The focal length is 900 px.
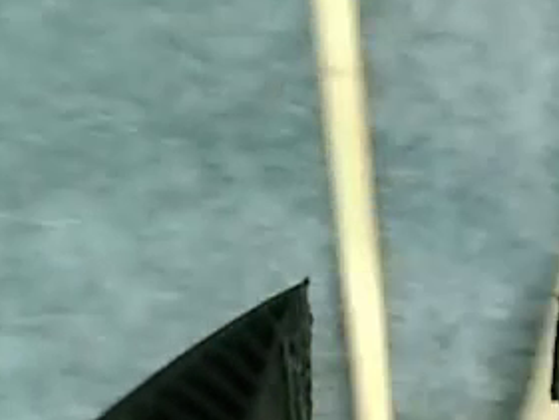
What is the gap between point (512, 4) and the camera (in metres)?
0.116

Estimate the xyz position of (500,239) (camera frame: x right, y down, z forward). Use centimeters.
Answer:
(3.2, 0.4, 12.9)

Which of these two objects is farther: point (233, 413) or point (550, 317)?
point (550, 317)

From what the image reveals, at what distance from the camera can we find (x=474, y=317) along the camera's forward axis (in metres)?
0.134

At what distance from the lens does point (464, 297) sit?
13.3 centimetres

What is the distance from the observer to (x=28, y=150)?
0.134 m

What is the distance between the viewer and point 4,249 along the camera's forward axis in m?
0.141

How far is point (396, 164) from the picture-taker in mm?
127

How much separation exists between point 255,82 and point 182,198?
0.83 inches

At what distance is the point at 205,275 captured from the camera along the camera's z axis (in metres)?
0.138

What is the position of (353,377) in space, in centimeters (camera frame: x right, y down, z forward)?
(1.2, 2.6, 14.1)

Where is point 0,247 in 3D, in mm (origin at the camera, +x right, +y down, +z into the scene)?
(-42, 6, 141)

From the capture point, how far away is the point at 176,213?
135 millimetres

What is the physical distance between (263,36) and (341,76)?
0.47 inches

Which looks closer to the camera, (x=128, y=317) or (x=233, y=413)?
(x=233, y=413)

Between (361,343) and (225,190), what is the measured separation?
0.031 m

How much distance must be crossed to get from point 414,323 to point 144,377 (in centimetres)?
4.4

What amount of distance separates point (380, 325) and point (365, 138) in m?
0.030

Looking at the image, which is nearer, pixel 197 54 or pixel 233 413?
pixel 233 413

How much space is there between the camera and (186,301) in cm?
14.0
